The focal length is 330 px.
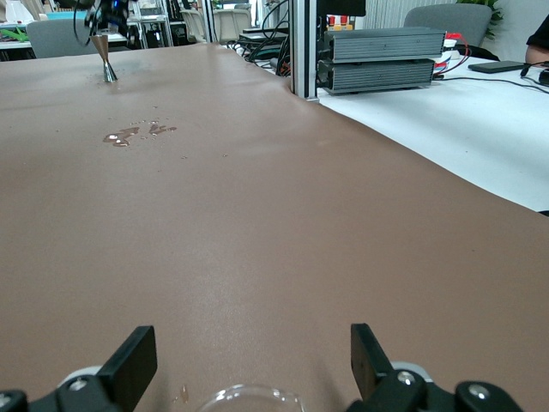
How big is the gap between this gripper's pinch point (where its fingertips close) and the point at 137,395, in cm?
5.8

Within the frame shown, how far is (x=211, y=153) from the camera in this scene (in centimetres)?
47.4

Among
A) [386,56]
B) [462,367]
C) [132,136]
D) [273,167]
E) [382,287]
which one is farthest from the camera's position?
[386,56]

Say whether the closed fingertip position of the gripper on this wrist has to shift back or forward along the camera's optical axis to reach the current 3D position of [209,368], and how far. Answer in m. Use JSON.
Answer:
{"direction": "forward", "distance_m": 0.035}

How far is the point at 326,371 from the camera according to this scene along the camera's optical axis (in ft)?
0.636

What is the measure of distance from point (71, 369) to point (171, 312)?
0.066m

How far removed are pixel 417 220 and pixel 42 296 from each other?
327 mm

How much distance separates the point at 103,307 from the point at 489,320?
0.884 feet

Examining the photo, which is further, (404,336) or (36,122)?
(36,122)

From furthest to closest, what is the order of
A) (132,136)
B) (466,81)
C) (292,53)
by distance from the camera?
(466,81)
(292,53)
(132,136)

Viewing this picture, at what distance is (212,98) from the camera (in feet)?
2.392

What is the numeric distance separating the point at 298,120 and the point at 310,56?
5.77 inches

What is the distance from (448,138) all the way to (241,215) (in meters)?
0.365

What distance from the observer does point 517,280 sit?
0.247 m

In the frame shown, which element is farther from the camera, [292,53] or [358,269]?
[292,53]

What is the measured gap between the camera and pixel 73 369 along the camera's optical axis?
0.201 meters

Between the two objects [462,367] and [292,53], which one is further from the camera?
[292,53]

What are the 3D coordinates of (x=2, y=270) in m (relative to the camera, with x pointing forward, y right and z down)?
(0.280, -0.234, 0.054)

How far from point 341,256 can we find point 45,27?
2691 millimetres

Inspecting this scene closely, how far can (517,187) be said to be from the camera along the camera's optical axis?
1.242ft

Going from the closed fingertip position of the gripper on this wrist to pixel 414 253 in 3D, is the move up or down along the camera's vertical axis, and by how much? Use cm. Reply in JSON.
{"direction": "up", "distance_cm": 2.1}

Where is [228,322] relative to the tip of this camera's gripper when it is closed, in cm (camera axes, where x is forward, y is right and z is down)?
(6.3, -2.2, 1.9)

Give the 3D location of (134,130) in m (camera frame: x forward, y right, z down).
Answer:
(0.573, -0.246, -0.133)

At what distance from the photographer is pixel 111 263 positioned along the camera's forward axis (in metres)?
0.282

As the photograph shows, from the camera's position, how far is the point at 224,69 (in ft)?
3.321

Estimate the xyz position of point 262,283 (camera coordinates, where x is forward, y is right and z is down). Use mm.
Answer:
(256, -11, 59)

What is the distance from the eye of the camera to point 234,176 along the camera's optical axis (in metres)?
0.410
